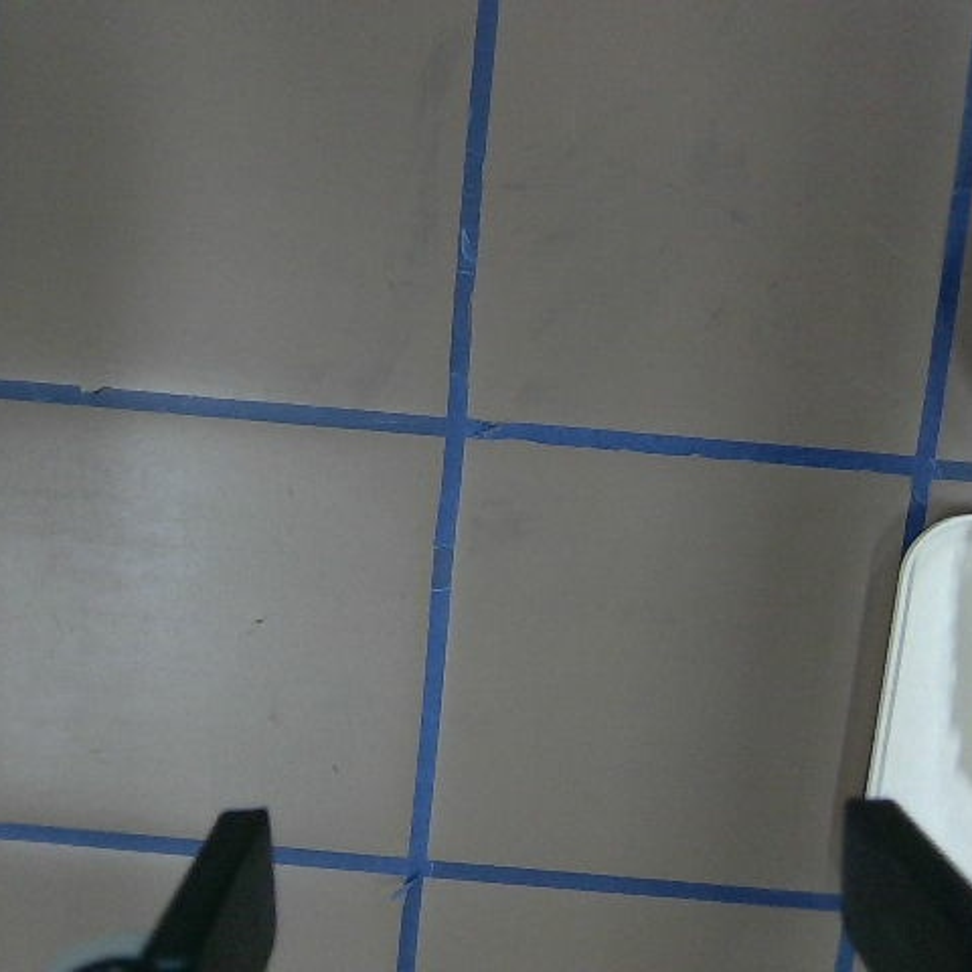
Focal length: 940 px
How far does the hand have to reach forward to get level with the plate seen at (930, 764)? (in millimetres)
Estimated 325 mm.
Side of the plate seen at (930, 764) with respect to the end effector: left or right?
Right, I think.
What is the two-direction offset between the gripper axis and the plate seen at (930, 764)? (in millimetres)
The gripper should go 221 mm to the right and 121 mm down.
